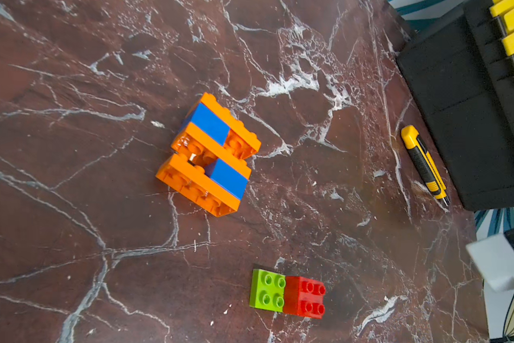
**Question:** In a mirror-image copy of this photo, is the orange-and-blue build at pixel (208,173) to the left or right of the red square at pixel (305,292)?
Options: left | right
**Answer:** right

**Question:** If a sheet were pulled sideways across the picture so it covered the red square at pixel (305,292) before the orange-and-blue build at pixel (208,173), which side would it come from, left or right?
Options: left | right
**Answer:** right

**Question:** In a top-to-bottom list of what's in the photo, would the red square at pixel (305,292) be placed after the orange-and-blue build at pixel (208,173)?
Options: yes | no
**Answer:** yes

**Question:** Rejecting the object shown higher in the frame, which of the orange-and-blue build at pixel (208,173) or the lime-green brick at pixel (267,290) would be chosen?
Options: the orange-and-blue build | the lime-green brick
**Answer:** the lime-green brick

